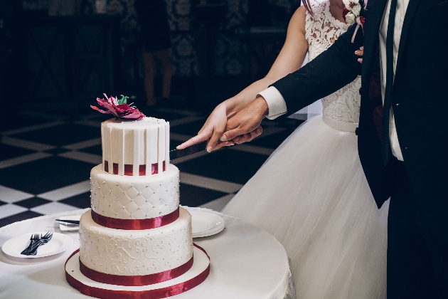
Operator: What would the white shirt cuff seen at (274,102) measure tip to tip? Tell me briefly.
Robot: Somewhere around 0.09 metres.
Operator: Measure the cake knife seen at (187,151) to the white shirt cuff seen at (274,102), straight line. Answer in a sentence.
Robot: My estimate is 0.35 metres.
